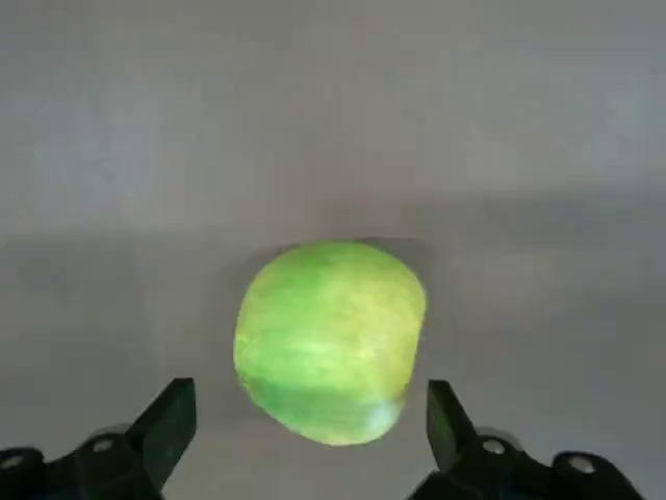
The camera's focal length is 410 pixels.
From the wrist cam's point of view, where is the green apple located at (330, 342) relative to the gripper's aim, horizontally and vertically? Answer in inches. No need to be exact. Right by 0in, up by 1in
